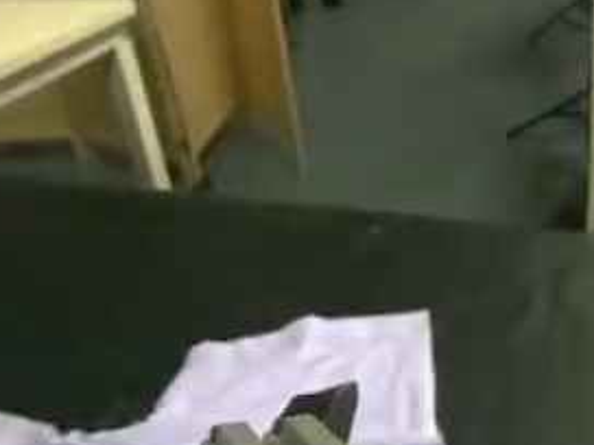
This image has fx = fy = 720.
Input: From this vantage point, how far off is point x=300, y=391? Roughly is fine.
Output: 0.4 meters
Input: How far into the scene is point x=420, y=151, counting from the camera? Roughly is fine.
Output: 2.4 meters
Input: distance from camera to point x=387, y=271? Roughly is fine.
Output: 0.5 meters
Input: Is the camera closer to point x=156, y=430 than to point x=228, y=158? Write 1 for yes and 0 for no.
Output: 1
